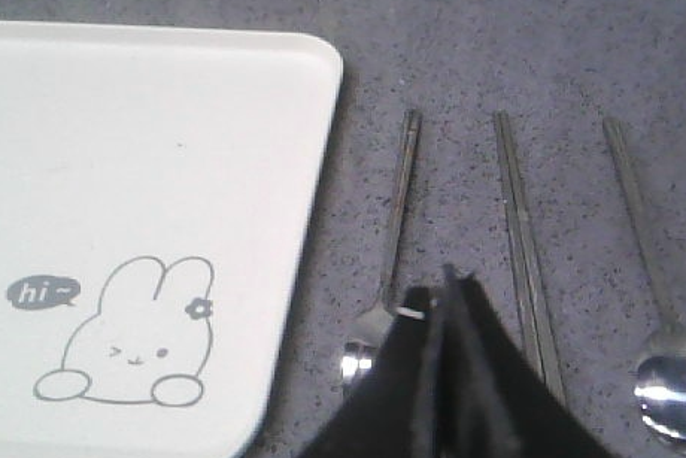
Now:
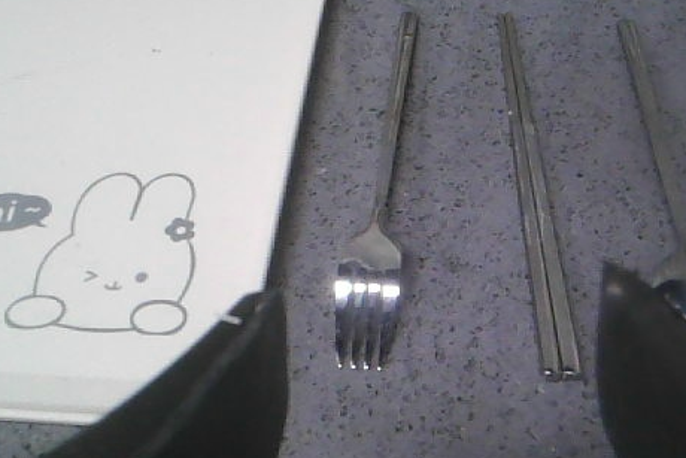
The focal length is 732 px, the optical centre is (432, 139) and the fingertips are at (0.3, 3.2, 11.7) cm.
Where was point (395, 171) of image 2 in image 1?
[399, 254]
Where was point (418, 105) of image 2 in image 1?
[420, 193]
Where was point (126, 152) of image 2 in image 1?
[150, 237]
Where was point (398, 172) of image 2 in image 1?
[402, 255]
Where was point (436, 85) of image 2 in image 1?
[437, 176]
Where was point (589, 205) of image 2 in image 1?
[580, 286]
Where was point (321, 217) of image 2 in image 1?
[330, 296]
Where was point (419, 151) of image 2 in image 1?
[421, 236]
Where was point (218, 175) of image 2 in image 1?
[235, 258]
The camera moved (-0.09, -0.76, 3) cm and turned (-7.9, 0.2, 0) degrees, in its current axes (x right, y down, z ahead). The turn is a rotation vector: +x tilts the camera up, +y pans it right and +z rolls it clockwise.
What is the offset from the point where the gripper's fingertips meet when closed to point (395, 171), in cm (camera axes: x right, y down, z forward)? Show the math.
Same point in image 1: (399, 254)
Lens distortion: small
Without the rotation = (399, 254) rotated by (7.9, -0.2, 0) degrees = (397, 152)
Disparity in y = 152 - 171 = -19 px
Pixels from centre = 152 - 139 = 13 px
Depth = (focal length × move down - pixels from centre × move ahead) / disparity = (732 × (-0.76) - 13 × 3) / (-19) = (-556.32 - 39) / (-19) = -595.32 / (-19) = 31.3 cm
Right of the camera = (x - centre x) × depth / focal length = (395 - 432) × 31.3 / 732 = -1.6 cm
Down from the camera = (y - centre y) × depth / focal length = (171 - 139) × 31.3 / 732 = 1.4 cm
From the fingertips = (right, down, depth) - fingertips = (-1.6, 1.4, 31.3) - (0.3, 3.2, 11.7) = (-1.9, -1.8, 19.6) cm
Between the fingers? no
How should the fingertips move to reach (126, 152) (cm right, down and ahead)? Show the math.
Same point in image 1: (150, 237)
Lens distortion: small
Without the rotation = (150, 237) rotated by (7.9, -0.2, 0) degrees = (150, 136)
Disparity in x = 150 - 126 = 24 px
Pixels from centre = 150 - 432 = -282 px
Depth = (focal length × move right - pixels from centre × move ahead) / disparity = (732 × (-0.09) - (-282) × 3) / 24 = (-65.88 - (-846)) / 24 = 780.12 / 24 = 32.5 cm
Right of the camera = (x - centre x) × depth / focal length = (126 - 432) × 32.5 / 732 = -13.6 cm
Down from the camera = (y - centre y) × depth / focal length = (152 - 139) × 32.5 / 732 = 0.6 cm
From the fingertips = (right, down, depth) - fingertips = (-13.6, 0.6, 32.5) - (0.3, 3.2, 11.7) = (-13.9, -2.6, 20.8) cm
Between the fingers? no
